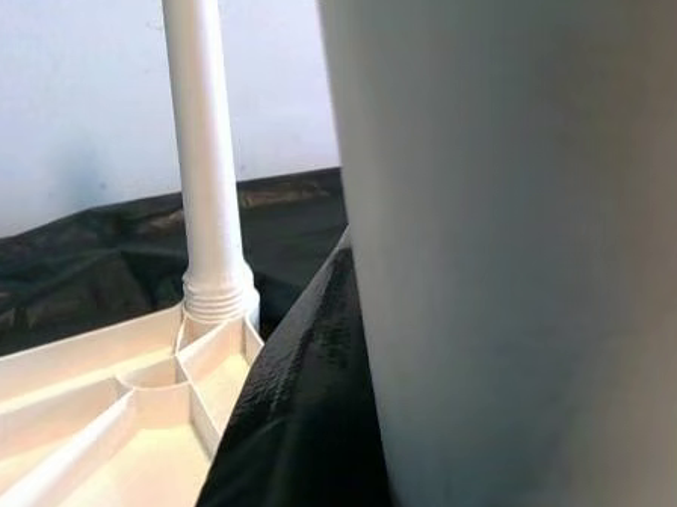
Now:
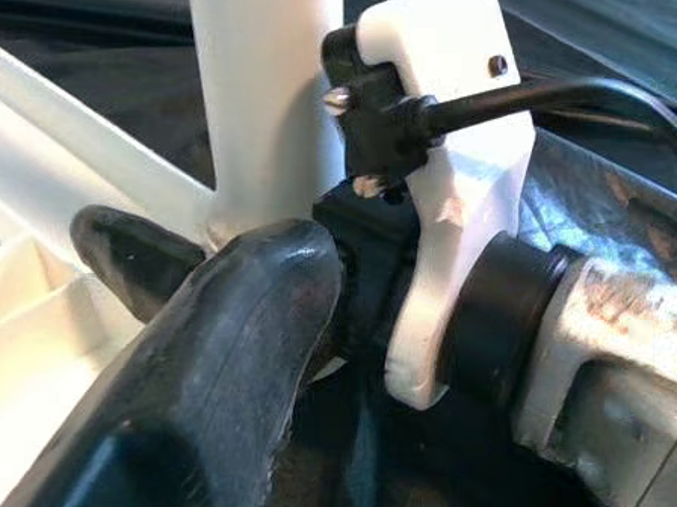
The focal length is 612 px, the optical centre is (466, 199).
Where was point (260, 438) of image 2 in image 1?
on the gripper
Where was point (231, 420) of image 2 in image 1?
on the gripper
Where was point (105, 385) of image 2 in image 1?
on the gripper
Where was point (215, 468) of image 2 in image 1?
on the gripper
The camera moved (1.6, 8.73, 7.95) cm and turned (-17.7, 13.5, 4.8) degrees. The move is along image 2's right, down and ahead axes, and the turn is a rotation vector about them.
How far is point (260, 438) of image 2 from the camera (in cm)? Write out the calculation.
In image 1: it moves with the camera, so can't triangulate
Depth by eye: about 7.0 cm
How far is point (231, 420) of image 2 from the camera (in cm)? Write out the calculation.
In image 1: it moves with the camera, so can't triangulate
Depth by eye: about 6.4 cm
